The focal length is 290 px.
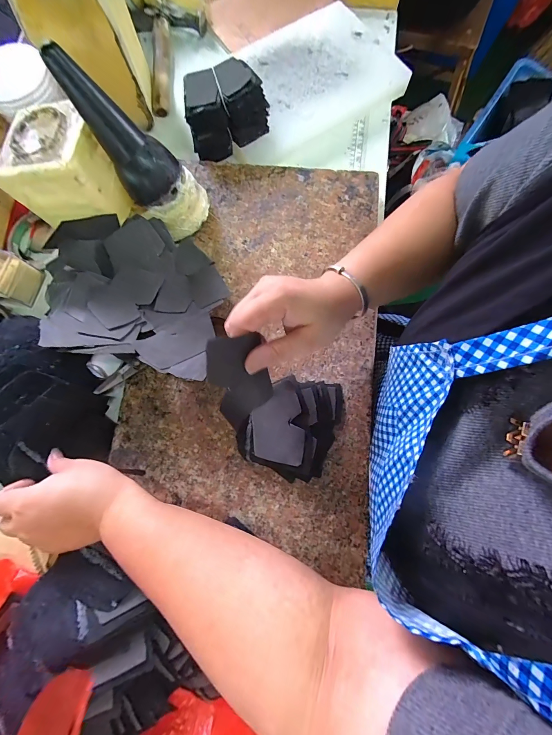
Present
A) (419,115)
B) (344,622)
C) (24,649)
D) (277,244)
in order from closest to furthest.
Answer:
(344,622) → (24,649) → (277,244) → (419,115)

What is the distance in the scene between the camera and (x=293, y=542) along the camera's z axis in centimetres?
32.2

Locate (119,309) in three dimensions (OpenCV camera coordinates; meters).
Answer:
(-0.181, -0.067, 0.341)

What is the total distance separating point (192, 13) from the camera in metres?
0.488

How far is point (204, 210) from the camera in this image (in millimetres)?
380

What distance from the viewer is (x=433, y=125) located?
72.1 cm

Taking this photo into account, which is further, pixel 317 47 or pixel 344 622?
pixel 317 47

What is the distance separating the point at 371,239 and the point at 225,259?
0.193 m

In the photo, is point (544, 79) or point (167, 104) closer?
point (167, 104)

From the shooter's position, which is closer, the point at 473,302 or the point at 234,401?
the point at 473,302

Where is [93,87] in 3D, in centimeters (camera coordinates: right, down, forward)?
(-16.9, -25.9, 27.3)

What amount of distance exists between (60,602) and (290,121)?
64.2 centimetres

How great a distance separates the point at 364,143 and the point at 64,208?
1.463 feet

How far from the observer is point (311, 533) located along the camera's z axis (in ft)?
1.058

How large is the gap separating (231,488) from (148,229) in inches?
12.82

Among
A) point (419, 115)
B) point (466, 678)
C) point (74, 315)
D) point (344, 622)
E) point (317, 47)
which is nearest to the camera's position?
point (466, 678)

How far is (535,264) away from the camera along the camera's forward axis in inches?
6.35

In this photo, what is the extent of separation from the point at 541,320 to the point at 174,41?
723 mm

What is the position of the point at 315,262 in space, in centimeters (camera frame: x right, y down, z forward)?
(5.2, -13.9, 38.9)

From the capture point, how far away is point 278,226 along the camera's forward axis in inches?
15.81

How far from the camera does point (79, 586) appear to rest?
0.266 metres

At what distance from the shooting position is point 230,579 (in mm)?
220

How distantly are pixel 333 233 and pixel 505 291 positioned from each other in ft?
0.880
